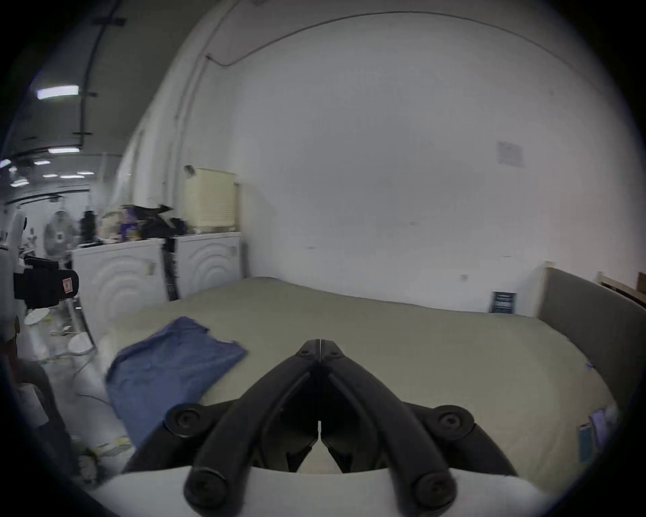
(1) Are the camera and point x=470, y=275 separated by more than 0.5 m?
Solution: yes
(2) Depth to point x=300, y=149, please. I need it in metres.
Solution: It's 1.232 m away.
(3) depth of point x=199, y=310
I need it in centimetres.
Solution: Point x=199, y=310 sits about 76.8 cm away.
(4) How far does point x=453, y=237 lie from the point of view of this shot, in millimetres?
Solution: Close to 909 mm.
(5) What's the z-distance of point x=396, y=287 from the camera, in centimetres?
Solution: It's 107.8 cm away.
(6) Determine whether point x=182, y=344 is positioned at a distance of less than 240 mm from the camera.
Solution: no
